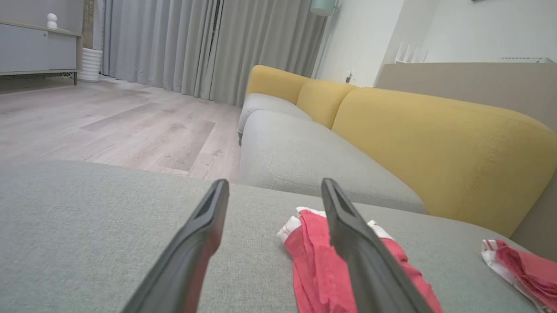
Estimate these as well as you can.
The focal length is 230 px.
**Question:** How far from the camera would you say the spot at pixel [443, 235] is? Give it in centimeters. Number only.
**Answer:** 44.3

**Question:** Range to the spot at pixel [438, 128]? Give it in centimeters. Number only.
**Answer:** 83.3

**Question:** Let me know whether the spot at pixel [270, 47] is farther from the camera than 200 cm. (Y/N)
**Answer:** Y

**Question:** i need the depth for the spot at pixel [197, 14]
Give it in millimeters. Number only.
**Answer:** 3158

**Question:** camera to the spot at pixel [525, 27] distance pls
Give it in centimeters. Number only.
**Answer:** 113.4

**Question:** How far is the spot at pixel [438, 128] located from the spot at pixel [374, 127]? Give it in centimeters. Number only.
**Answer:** 39.1

